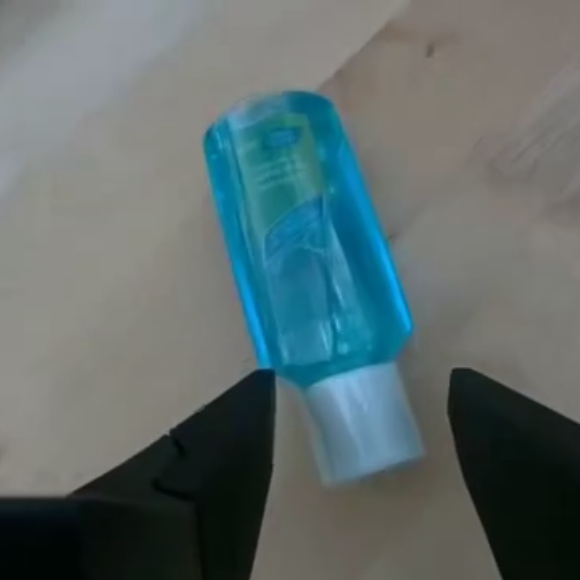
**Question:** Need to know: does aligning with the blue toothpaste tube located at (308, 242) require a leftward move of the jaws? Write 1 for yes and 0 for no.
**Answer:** 1

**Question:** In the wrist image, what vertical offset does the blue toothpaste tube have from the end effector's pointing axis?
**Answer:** Approximately 1.1 inches up.

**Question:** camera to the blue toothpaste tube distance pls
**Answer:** Roughly 4.4 inches.

